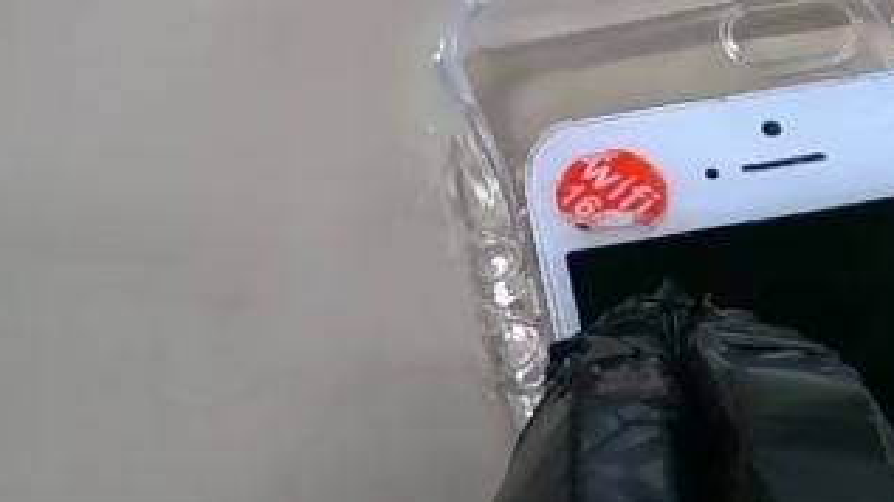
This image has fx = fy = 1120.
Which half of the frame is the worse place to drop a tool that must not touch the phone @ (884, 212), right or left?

Right.

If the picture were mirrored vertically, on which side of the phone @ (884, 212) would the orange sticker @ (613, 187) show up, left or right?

Left.

